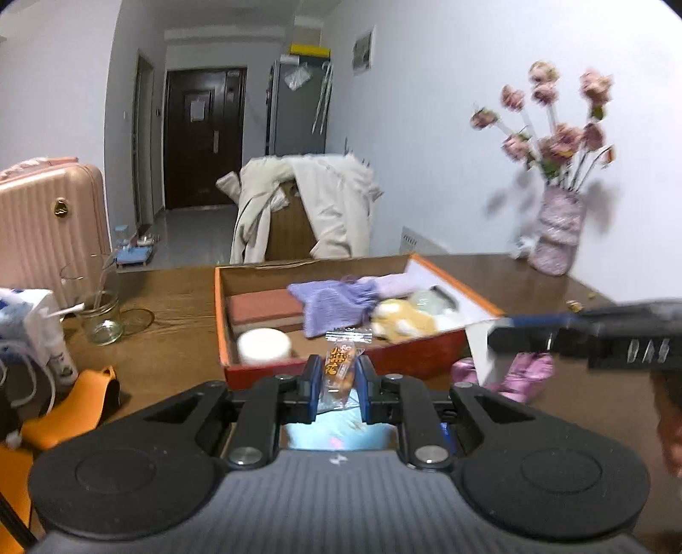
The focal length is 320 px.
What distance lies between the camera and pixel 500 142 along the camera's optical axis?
951 mm

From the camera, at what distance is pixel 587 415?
0.282 meters

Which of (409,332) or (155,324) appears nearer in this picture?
(409,332)

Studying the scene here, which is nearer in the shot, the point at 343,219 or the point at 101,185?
the point at 101,185

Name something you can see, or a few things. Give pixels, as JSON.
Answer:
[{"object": "orange box", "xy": [298, 370]}]

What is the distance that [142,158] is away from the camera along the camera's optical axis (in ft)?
10.059

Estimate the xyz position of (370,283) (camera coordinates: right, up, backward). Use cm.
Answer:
(4.5, 0.2, -46.7)

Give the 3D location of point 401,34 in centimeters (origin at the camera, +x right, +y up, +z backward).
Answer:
(35.4, 143.6, -139.0)

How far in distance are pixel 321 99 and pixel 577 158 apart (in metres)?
2.587

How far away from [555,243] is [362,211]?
68.1cm

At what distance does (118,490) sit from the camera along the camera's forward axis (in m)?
0.039

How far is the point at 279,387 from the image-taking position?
9.9cm

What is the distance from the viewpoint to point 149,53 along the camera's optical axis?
95.17 inches

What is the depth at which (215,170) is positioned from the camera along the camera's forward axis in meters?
4.118

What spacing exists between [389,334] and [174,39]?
4.754 m

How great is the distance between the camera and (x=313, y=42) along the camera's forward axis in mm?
2813

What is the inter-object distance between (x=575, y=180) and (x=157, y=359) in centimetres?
93.1

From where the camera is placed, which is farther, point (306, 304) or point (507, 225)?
point (507, 225)
